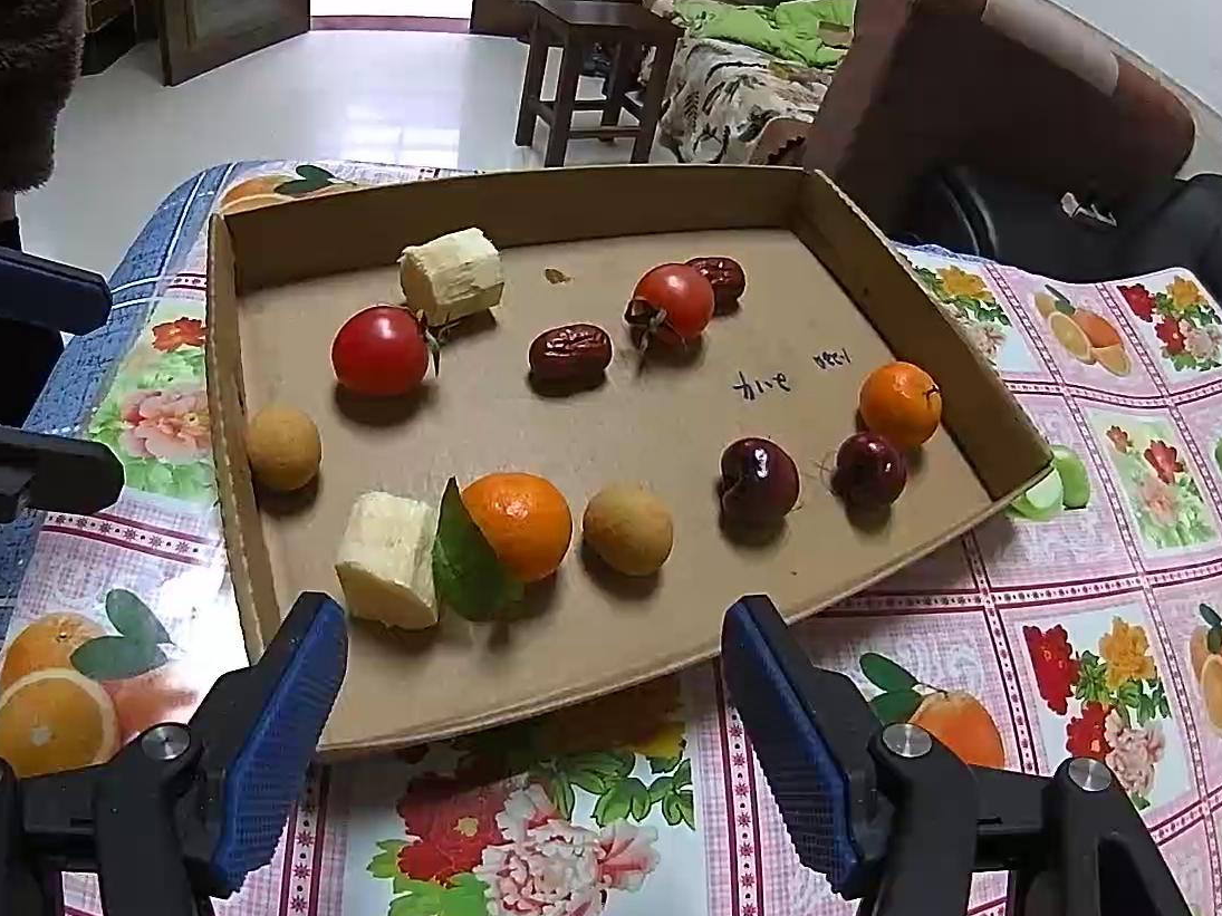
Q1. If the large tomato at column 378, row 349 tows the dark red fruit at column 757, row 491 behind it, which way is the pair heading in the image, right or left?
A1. left

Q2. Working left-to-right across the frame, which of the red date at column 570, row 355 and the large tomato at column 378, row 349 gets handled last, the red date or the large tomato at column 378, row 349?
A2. the red date

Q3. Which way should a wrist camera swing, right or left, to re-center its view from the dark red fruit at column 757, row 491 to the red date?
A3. left

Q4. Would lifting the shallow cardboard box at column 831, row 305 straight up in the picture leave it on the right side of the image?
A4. yes

